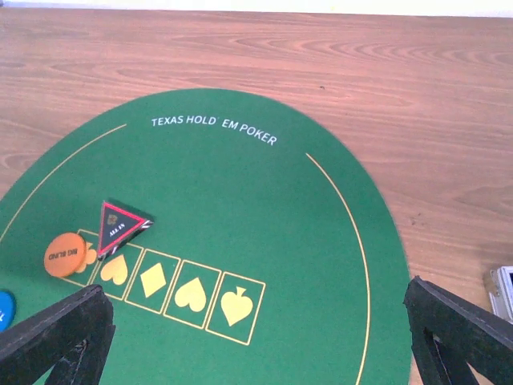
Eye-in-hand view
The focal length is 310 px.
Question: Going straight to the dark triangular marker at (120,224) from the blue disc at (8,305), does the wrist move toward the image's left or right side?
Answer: right

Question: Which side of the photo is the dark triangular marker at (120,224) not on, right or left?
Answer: right

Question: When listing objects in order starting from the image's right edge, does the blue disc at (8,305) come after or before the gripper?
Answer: after

